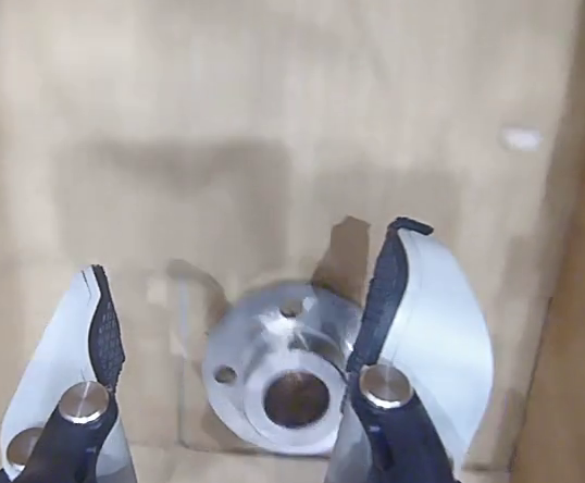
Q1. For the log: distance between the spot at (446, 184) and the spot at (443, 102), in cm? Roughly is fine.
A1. 2 centimeters

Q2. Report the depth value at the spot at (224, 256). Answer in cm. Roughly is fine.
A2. 16 centimeters

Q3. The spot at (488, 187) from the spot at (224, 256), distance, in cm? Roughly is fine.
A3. 8 centimeters

